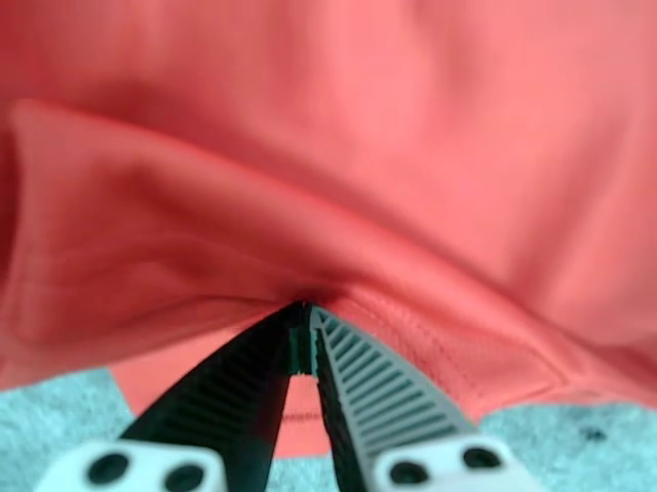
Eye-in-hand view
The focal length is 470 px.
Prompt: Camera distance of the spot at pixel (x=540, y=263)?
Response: Around 12.9 cm.

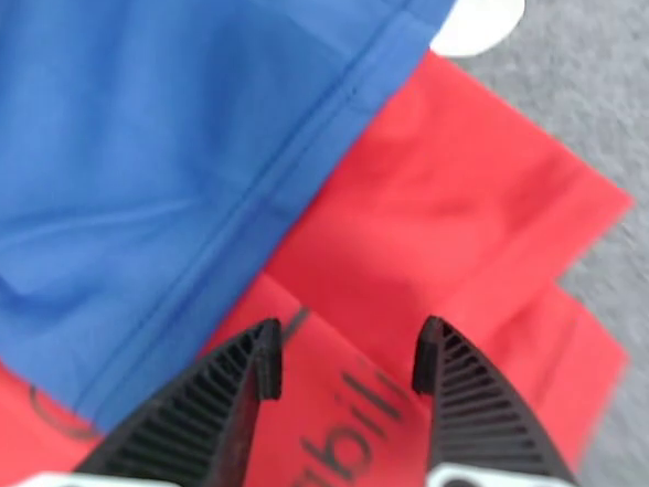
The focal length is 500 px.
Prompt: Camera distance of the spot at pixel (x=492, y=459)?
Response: Around 8.1 cm.

